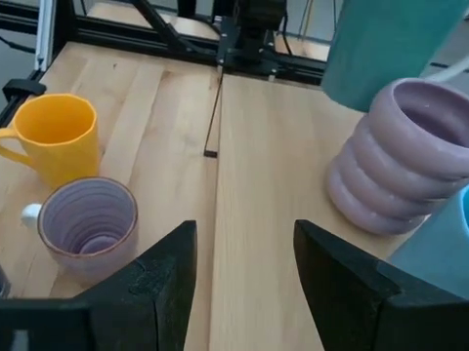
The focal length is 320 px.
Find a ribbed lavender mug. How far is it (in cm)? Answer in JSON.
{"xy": [83, 220], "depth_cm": 33.8}
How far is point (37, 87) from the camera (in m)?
0.513
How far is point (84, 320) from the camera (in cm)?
3.6
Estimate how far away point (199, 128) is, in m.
0.528
